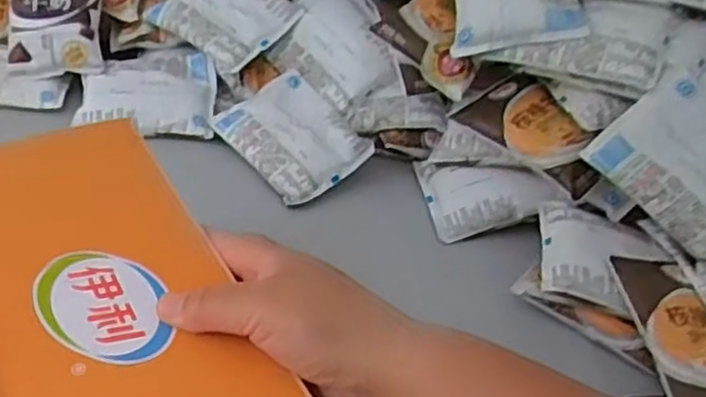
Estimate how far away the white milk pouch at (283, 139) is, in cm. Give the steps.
Opposite edges: (251, 96), (339, 184)
True size ≈ 10.8 cm
Size in the image = sqrt((339 - 251)^2 + (184 - 96)^2) = 124 px
Focal length ≈ 740 px
Depth = focal length * true size / size in the image = 740 * 10.8 / 124 = 64.5 cm
